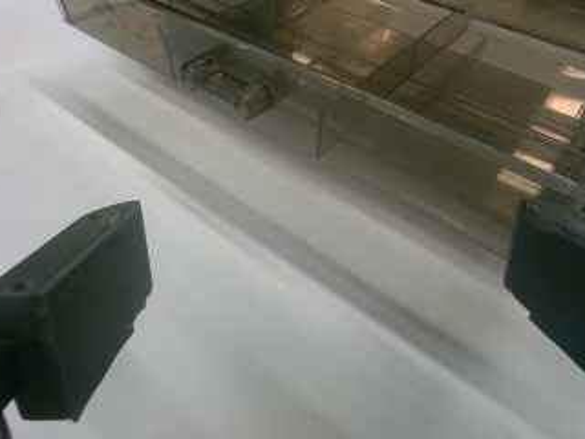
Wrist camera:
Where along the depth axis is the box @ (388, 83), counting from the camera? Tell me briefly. Depth: 5.9 in.
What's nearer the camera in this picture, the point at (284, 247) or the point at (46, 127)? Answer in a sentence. Pretty sure it's the point at (284, 247).
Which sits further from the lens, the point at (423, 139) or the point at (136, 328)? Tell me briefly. Farther: the point at (136, 328)
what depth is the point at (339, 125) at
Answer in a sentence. That's 4.6 in.
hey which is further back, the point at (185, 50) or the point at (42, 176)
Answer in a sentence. It would be the point at (42, 176).
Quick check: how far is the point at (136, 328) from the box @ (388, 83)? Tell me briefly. 4.9 in or so.
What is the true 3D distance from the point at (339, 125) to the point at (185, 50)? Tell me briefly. Best guess: 2.6 in.
